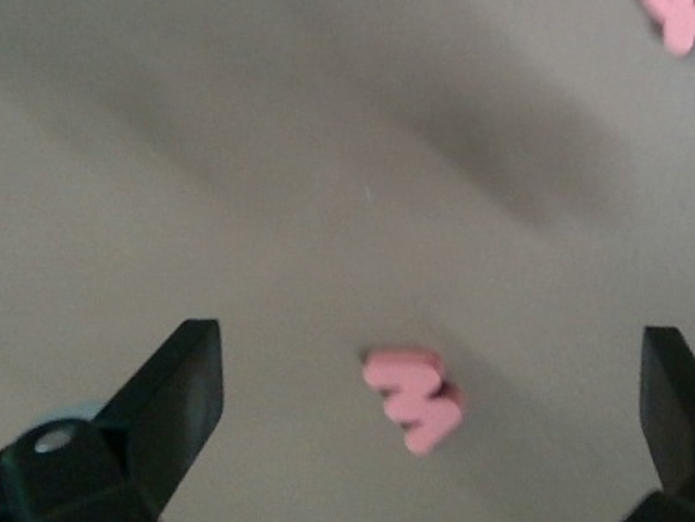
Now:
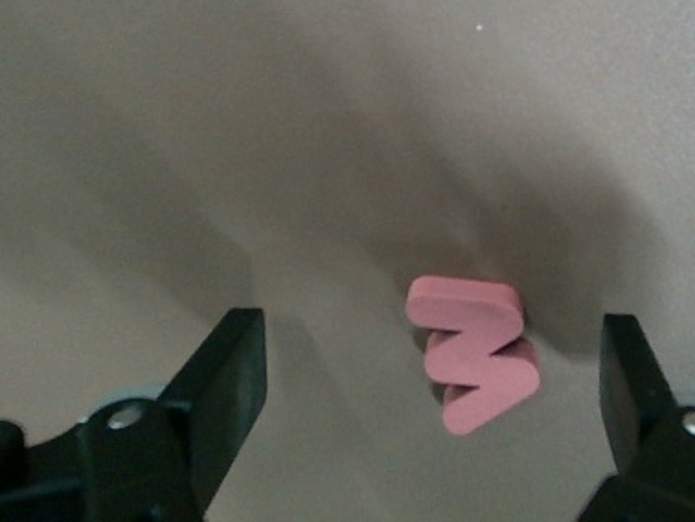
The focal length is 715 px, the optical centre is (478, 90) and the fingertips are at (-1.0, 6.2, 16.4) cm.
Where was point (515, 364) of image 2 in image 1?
[443, 405]
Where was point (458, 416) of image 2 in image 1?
[412, 444]
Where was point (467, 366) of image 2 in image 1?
[412, 411]
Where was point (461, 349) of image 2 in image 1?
[406, 400]
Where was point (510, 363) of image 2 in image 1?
[439, 404]
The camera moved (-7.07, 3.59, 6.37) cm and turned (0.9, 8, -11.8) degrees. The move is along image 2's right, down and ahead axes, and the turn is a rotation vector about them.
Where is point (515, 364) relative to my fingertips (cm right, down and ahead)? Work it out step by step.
In image 1: (443, 405)
Lens distortion: small
With the camera's turn undone = (443, 405) rotated by (-0.9, -8, 11.8) degrees = (274, 401)
Parallax in x = 274 - 515 = -241 px
Pixels from centre = 274 - 478 = -204 px
Depth = (focal length * move right - pixels from centre * move ahead) / parallax = (715 * (-7.07) - (-204) * 6.37) / (-241) = (-5055.05 - (-1299.48)) / (-241) = -3755.57 / (-241) = 15.6 cm
Right of the camera = (x - centre x) * depth / focal length = (515 - 478) * 15.6 / 715 = 0.8 cm
Down from the camera = (y - centre y) * depth / focal length = (364 - 90) * 15.6 / 715 = 6.0 cm
Offset = (right, down, depth) - fingertips = (0.8, 6.0, 15.6) - (-1.0, 6.2, 16.4) = (1.8, -0.2, -0.8) cm
Between the fingers? yes
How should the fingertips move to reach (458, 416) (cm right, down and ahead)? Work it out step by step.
In image 1: (412, 444)
Lens distortion: small
With the camera's turn undone = (412, 444) rotated by (-0.9, -8, 11.8) degrees = (233, 437)
Parallax in x = 233 - 458 = -225 px
Pixels from centre = 233 - 478 = -245 px
Depth = (focal length * move right - pixels from centre * move ahead) / parallax = (715 * (-7.07) - (-245) * 6.37) / (-225) = (-5055.05 - (-1560.65)) / (-225) = -3494.4 / (-225) = 15.5 cm
Right of the camera = (x - centre x) * depth / focal length = (458 - 478) * 15.5 / 715 = -0.4 cm
Down from the camera = (y - centre y) * depth / focal length = (416 - 90) * 15.5 / 715 = 7.1 cm
Offset = (right, down, depth) - fingertips = (-0.4, 7.1, 15.5) - (-1.0, 6.2, 16.4) = (0.6, 0.9, -0.9) cm
Between the fingers? yes
